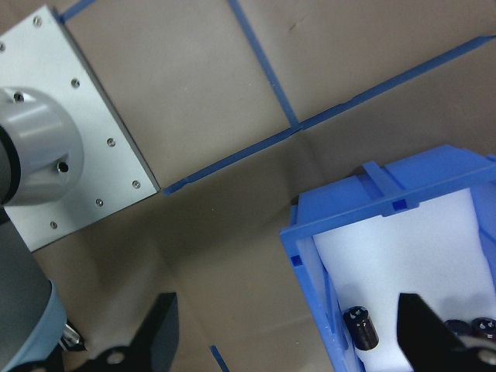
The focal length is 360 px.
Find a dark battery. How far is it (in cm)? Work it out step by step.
Pixel: (360, 325)
Opposite edges: (352, 307), (369, 350)
Span in pixels = sqrt((369 - 352)^2 + (350 - 307)^2) = 46 px
Actual span: about 5.3 cm
Depth = focal length * actual span / span in pixels = 360 * 5.3 / 46 = 41.5 cm
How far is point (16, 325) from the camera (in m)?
0.295
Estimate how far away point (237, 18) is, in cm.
39.8
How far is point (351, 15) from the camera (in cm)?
38.1
